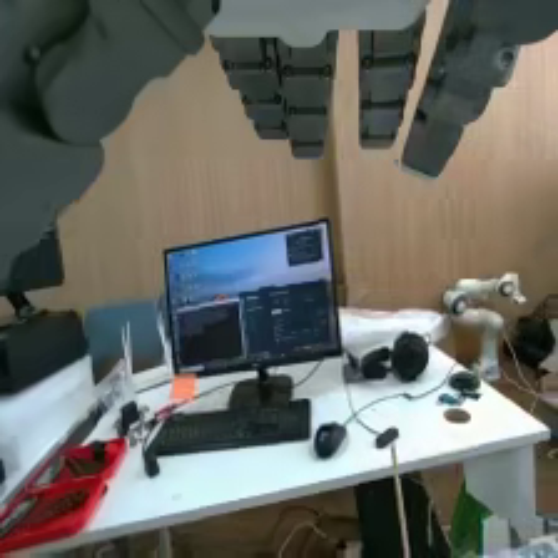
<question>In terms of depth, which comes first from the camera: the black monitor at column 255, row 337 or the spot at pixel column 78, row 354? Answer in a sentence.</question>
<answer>In the depth comparison of the black monitor at column 255, row 337 and the spot at pixel column 78, row 354, the closer one is the black monitor at column 255, row 337.</answer>
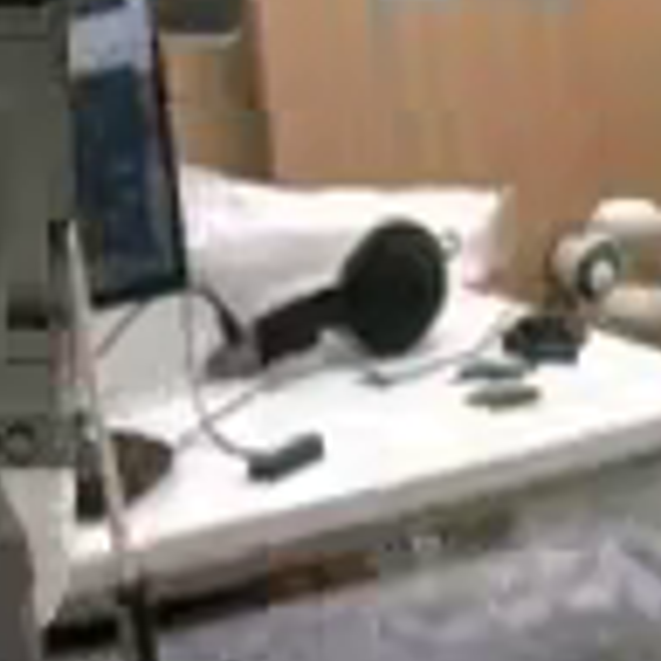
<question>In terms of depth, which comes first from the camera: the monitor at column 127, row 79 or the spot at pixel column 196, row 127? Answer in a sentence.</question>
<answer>In the depth comparison of the monitor at column 127, row 79 and the spot at pixel column 196, row 127, the closer one is the monitor at column 127, row 79.</answer>
